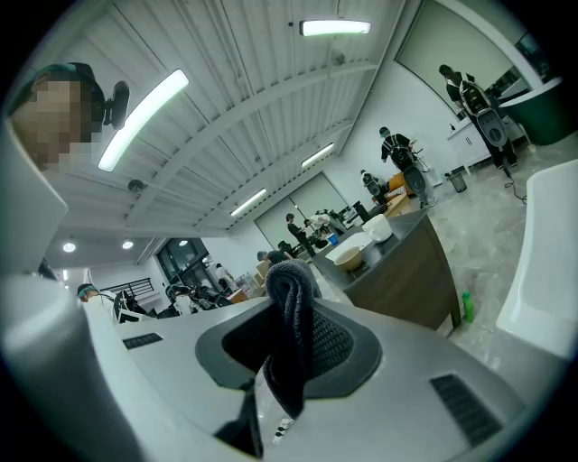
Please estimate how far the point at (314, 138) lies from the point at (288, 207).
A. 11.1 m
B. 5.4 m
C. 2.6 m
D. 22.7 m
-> C
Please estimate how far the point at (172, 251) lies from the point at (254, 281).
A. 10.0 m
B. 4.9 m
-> B
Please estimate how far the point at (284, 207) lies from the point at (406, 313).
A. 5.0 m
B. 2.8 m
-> A
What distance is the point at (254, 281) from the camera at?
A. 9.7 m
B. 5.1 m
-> B
